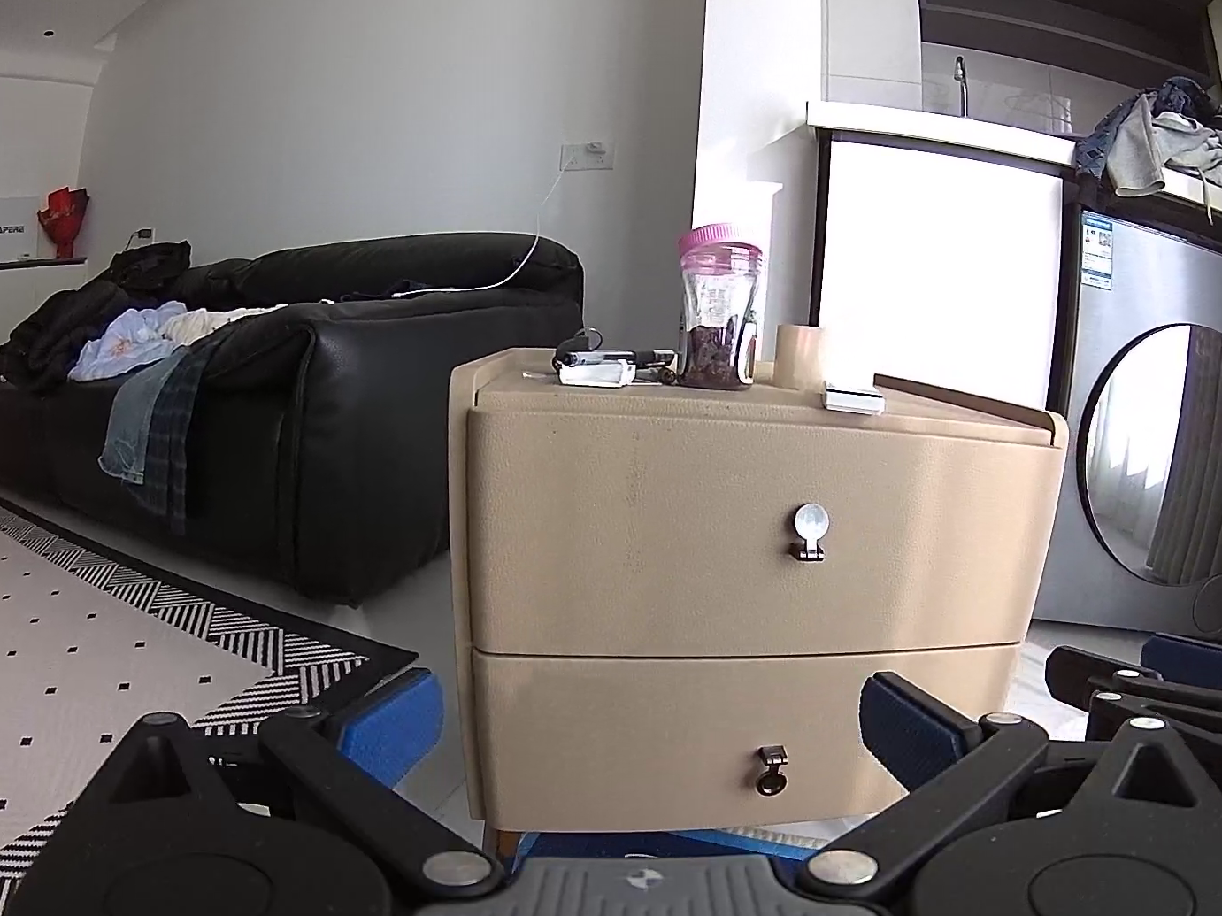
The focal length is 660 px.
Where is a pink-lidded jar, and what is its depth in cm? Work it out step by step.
Position in the image: (721, 267)
Edge pixels: (684, 306), (753, 306)
Span in the image = 753 - 684 = 69 px
Actual span ≈ 5.0 cm
Depth = focal length × actual span / span in the image = 660 × 5.0 / 69 = 47.8 cm
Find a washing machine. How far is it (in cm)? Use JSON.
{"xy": [1179, 331], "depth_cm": 88.7}
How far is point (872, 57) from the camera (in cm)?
125.7
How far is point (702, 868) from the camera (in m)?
0.061
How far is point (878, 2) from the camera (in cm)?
120.0
